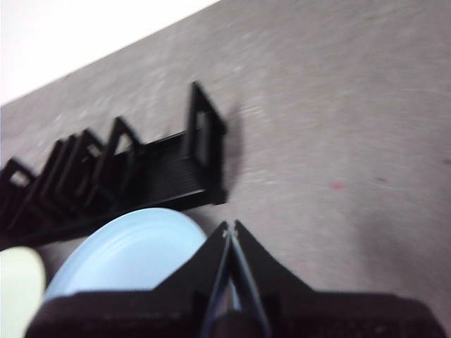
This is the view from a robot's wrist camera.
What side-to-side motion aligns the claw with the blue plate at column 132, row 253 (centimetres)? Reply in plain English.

Measured left/right from the fingertips, the blue plate at column 132, row 253 sits 11 cm left.

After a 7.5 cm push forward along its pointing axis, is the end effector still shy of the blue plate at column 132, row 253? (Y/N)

Y

